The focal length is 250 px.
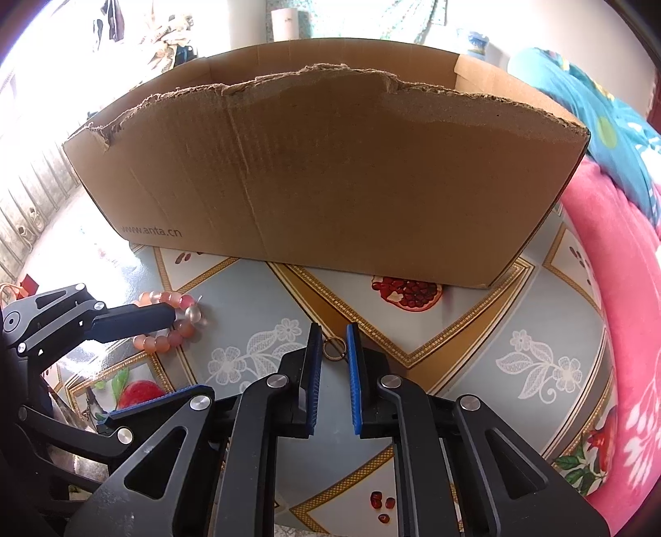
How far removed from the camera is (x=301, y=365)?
0.295ft

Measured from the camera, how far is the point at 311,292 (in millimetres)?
154

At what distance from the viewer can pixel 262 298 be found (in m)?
0.153

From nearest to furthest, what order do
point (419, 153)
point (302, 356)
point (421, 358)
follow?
point (419, 153)
point (302, 356)
point (421, 358)

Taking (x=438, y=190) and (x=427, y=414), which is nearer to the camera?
(x=427, y=414)

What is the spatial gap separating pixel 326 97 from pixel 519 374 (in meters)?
0.156

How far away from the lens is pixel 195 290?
6.28 inches

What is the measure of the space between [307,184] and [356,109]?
0.038 meters

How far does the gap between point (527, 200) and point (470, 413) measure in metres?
0.080

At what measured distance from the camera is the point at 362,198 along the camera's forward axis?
3.85 inches

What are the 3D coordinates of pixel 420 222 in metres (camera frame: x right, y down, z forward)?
(0.035, -0.021, 0.103)

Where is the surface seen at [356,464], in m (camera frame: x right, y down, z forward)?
(0.008, 0.088, 0.092)

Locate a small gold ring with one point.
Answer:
(333, 348)

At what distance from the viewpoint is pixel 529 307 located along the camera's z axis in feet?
0.421

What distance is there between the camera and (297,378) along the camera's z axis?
0.083 metres

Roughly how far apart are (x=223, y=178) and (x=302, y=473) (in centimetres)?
14.5

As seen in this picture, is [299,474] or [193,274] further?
[193,274]

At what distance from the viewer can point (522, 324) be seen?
0.123m
